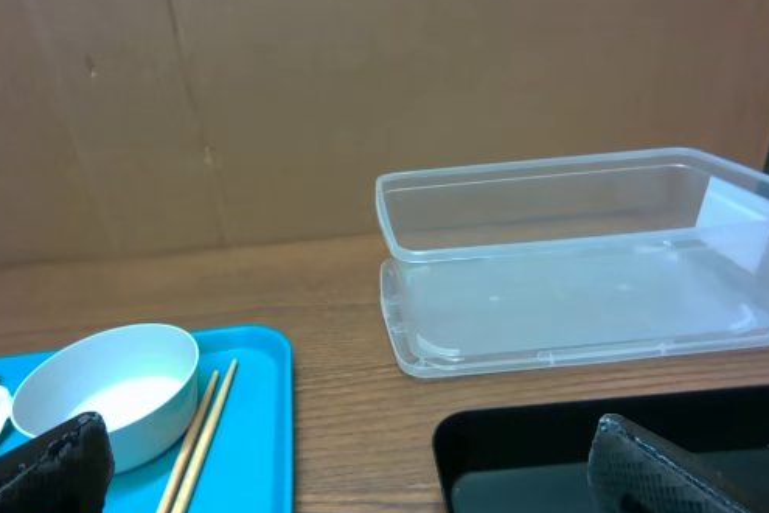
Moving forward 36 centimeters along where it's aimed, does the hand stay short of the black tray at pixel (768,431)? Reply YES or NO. NO
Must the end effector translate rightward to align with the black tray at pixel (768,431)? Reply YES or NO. YES
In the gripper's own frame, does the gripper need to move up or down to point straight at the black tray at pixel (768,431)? down
